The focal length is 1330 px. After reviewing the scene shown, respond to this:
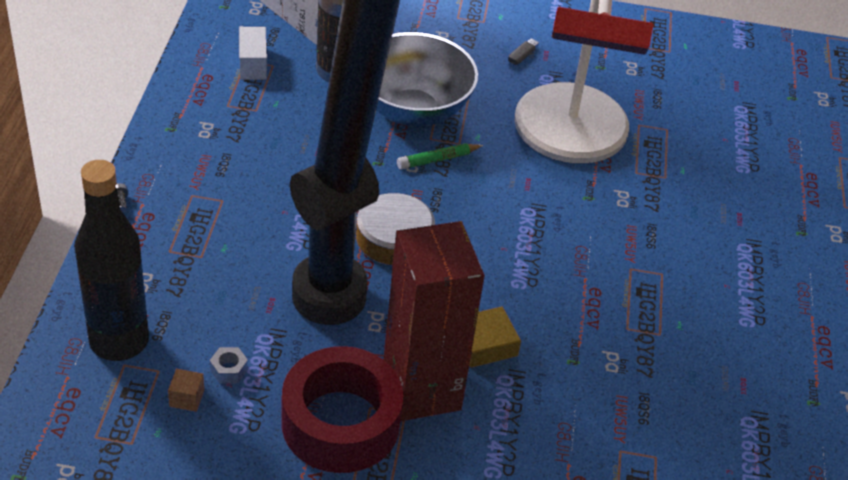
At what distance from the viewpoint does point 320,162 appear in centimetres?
123.9

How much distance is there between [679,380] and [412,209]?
0.340m

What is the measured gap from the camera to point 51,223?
2.316 m

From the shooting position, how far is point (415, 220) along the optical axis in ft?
4.746

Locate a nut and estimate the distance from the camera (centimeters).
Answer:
(228, 357), 132.8 centimeters

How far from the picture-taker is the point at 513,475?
126.9cm

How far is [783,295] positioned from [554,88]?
1.279 feet

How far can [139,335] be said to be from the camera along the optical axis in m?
1.316

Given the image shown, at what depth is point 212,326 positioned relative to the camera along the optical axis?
1.365 meters

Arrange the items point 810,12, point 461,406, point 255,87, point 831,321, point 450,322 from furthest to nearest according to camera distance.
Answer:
point 810,12 → point 255,87 → point 831,321 → point 461,406 → point 450,322

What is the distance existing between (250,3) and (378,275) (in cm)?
50.5

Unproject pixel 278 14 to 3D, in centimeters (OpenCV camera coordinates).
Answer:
(-19.0, -29.4, 173.6)

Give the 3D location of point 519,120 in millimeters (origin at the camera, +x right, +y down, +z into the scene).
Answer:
(115, -144, 1607)

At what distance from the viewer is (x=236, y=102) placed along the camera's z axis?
1.611m

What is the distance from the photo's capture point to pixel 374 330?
1379 millimetres

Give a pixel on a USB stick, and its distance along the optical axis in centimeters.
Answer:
[522,52], 171.0 centimeters

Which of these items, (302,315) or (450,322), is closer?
(450,322)

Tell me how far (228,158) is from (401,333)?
15.97 inches

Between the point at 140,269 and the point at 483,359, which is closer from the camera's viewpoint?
the point at 140,269
